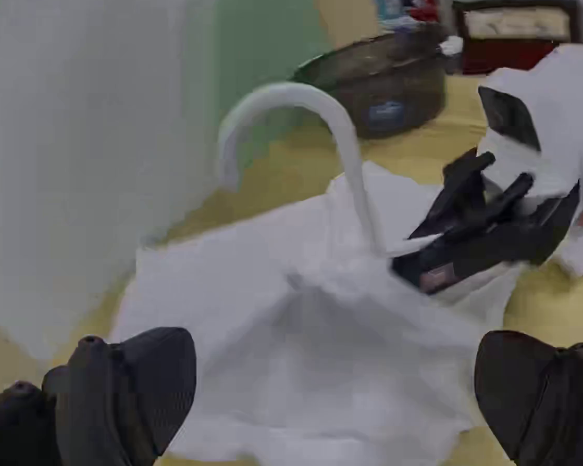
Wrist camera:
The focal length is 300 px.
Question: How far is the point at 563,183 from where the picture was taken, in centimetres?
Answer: 11.5

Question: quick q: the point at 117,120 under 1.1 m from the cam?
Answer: yes

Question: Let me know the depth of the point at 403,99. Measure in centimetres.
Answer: 47.1

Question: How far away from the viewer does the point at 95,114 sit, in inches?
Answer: 19.0

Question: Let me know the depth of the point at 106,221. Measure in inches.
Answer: 21.8

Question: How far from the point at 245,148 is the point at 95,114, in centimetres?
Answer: 36.7

